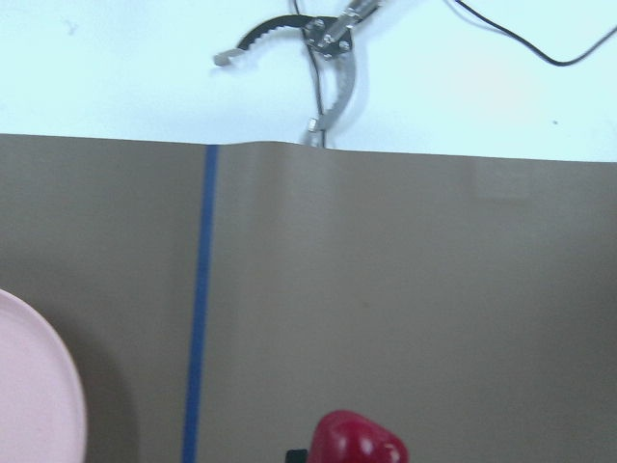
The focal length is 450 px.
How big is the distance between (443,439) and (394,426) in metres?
0.034

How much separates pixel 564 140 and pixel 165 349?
0.414 metres

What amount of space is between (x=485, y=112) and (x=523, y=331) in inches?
9.28

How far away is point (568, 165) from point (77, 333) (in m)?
0.389

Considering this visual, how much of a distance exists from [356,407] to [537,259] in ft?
0.554

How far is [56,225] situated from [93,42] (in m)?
0.254

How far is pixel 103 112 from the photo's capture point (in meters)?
0.474

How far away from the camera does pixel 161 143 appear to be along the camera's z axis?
0.358 meters

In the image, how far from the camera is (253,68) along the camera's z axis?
0.476 m

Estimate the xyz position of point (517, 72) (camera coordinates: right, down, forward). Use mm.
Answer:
(214, -165, 459)

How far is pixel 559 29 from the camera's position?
46.8 centimetres

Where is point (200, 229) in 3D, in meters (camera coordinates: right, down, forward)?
(-0.083, -0.003, 0.341)

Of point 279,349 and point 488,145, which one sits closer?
point 279,349

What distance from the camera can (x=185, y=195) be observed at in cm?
34.8

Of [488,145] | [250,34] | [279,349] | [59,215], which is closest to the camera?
[279,349]

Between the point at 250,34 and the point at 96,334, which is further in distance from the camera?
the point at 250,34

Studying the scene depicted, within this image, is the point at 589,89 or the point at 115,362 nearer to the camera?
the point at 115,362

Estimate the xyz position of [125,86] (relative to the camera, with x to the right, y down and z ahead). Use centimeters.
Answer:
(-19.6, -15.8, 47.9)

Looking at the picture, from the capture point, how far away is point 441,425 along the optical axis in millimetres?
306

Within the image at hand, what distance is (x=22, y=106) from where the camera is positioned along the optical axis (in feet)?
1.574

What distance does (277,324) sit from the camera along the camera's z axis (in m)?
0.324

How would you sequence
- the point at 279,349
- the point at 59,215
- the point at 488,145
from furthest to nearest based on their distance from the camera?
the point at 488,145, the point at 59,215, the point at 279,349

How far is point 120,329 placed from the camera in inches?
12.94
